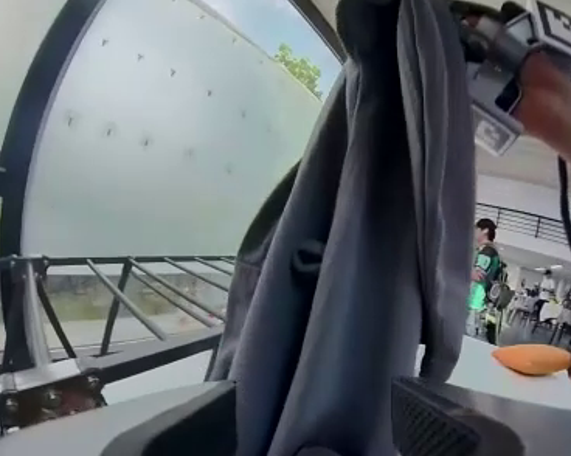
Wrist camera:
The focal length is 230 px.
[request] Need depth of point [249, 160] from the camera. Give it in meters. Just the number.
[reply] 1.26
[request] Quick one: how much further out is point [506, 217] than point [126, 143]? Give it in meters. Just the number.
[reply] 4.09
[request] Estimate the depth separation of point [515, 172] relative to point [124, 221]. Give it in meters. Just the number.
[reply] 1.39
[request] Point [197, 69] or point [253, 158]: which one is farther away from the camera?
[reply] point [253, 158]
